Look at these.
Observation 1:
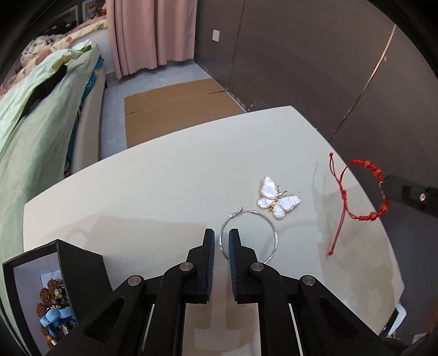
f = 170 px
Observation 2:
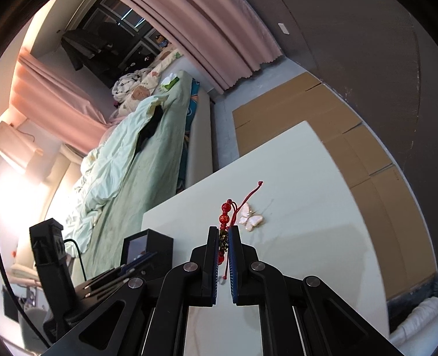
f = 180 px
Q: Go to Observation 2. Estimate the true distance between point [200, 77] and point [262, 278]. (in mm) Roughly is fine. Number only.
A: 1670
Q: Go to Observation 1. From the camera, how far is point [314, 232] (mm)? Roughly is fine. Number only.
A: 142
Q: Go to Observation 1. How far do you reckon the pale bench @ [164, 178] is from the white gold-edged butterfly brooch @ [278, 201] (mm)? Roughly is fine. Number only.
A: 109
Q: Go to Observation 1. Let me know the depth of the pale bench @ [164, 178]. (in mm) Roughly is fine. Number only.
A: 153
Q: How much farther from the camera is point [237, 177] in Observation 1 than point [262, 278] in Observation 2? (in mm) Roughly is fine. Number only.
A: 97
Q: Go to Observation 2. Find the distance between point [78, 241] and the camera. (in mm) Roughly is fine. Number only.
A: 784
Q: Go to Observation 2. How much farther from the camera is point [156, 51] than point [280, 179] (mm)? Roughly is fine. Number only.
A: 1704
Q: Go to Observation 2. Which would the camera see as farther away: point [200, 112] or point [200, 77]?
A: point [200, 77]
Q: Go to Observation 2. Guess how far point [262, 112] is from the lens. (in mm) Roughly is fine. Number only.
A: 1092
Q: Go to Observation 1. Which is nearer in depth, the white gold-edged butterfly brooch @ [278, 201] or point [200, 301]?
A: point [200, 301]
